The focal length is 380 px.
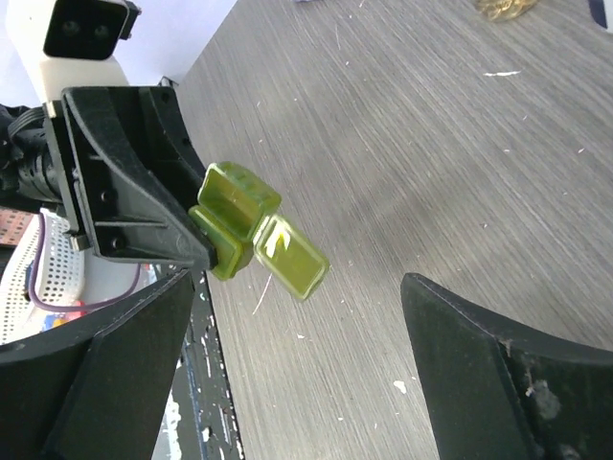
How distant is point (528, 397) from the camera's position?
65 millimetres

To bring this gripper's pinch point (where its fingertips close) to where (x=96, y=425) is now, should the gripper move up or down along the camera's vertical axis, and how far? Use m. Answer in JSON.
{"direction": "down", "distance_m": 0.024}

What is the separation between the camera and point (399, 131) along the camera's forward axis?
32.4 cm

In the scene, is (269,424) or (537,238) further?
(269,424)

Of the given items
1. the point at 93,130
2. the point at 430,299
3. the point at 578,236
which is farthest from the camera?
the point at 578,236

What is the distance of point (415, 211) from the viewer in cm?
29.8

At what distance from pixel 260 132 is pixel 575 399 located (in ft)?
1.456

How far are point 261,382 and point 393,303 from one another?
0.542 feet

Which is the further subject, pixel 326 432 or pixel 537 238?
pixel 326 432

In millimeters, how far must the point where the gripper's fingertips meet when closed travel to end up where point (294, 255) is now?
31

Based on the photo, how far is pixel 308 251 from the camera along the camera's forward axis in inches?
6.88

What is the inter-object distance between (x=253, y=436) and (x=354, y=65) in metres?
0.381

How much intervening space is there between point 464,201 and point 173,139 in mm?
206

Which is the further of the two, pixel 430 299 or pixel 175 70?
pixel 175 70

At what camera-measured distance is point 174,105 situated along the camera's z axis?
0.819 feet

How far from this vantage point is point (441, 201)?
28.5cm

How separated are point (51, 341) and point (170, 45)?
0.709 metres

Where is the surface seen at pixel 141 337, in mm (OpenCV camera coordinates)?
(-44, 29, 103)

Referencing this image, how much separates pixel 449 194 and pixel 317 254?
0.508 ft

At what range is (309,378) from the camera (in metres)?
0.334

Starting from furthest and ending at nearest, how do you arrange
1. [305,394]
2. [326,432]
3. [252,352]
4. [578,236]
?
1. [252,352]
2. [305,394]
3. [326,432]
4. [578,236]

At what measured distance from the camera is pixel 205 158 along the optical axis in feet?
1.778

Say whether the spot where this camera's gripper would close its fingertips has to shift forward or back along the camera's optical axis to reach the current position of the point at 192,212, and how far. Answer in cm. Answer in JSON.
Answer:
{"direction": "forward", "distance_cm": 5.8}

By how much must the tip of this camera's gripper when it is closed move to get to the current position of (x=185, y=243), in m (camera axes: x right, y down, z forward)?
(-0.062, -0.013, 0.058)

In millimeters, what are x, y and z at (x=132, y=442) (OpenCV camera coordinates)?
(-45, 55, 99)

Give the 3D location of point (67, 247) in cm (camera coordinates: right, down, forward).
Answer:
(-47.1, 2.7, 75.1)

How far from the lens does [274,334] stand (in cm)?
37.4
